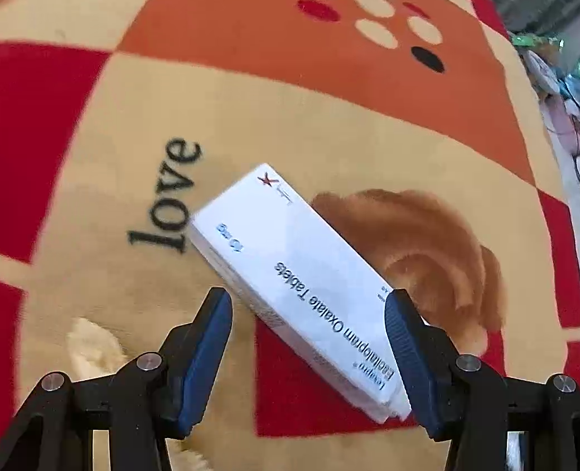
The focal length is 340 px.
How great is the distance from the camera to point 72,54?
5.79 inches

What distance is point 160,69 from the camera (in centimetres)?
16.2

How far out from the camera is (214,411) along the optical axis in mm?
125

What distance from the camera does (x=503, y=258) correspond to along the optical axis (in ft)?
0.67

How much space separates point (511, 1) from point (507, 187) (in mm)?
2148

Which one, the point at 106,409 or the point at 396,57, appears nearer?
the point at 106,409

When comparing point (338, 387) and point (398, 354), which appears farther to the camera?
point (338, 387)

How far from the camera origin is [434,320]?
170 millimetres

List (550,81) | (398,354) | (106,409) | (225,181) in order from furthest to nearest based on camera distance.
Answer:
(550,81)
(225,181)
(398,354)
(106,409)

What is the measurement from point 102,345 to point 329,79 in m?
0.19

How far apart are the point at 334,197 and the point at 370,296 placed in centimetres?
5.6

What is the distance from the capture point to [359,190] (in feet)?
0.59

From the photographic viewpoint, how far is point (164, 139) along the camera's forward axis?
0.15 metres

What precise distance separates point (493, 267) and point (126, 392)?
0.706 ft

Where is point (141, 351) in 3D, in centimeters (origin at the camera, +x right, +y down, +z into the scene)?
(-5.9, 4.7, 12.4)

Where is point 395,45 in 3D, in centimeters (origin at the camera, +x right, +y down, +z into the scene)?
(8.3, -15.1, 23.5)

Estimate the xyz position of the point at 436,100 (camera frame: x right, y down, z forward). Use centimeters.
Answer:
(11.0, -10.2, 22.9)

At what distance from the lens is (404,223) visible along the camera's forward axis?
0.18m

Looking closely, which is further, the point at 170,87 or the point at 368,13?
the point at 368,13

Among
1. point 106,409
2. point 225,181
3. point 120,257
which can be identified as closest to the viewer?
point 106,409

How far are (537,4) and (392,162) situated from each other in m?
2.31

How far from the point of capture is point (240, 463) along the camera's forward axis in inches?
4.73

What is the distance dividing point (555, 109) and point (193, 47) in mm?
1986
